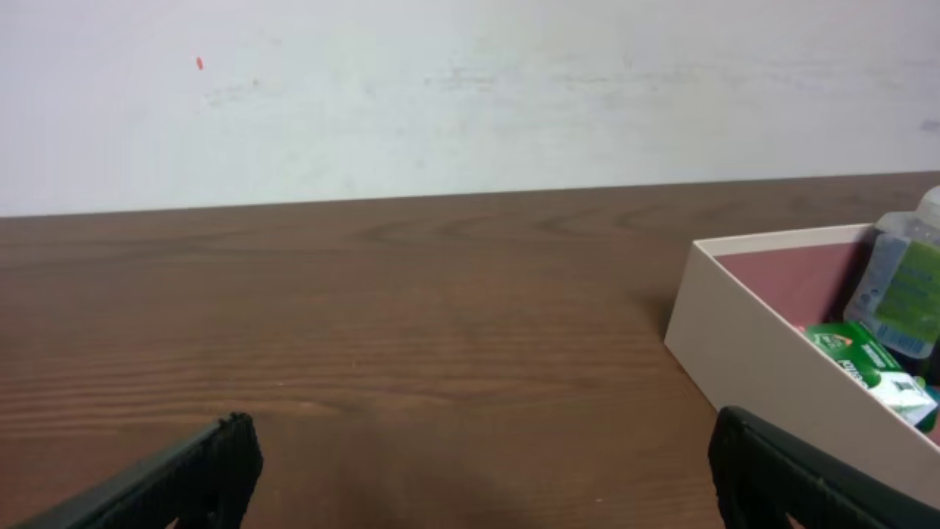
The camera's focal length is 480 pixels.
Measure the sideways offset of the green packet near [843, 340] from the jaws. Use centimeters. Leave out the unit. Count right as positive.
25.3

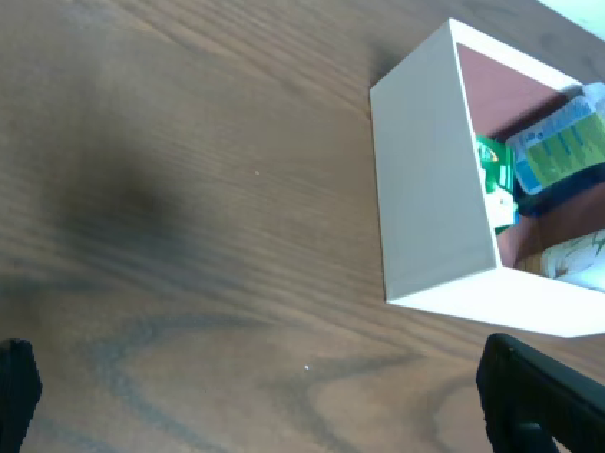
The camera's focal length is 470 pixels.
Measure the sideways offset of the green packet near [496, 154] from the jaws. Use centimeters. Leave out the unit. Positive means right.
20.8

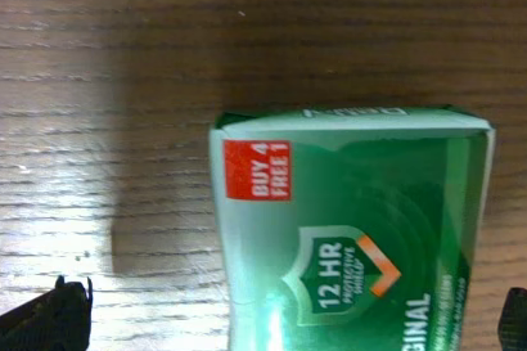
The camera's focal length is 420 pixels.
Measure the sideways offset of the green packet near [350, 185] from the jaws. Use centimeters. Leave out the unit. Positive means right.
1.1

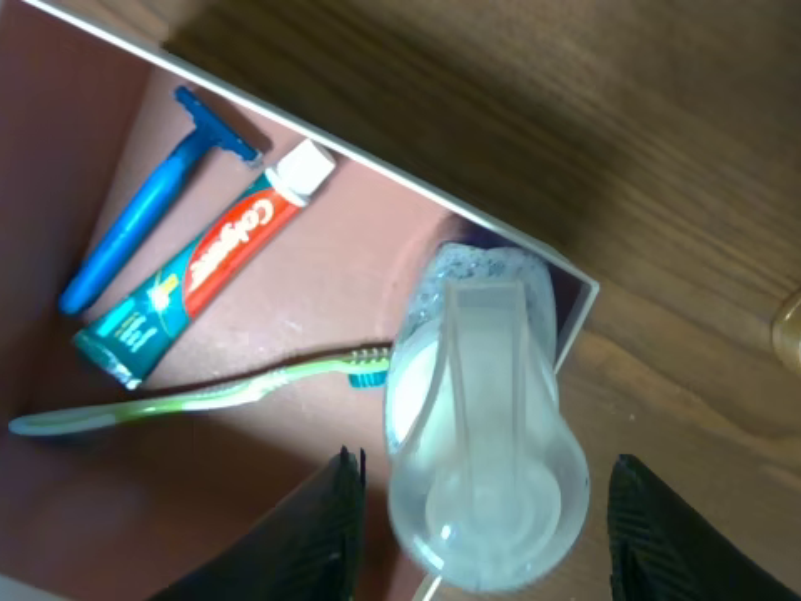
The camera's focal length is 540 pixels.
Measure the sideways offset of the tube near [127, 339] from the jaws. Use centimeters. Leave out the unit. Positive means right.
-16.2

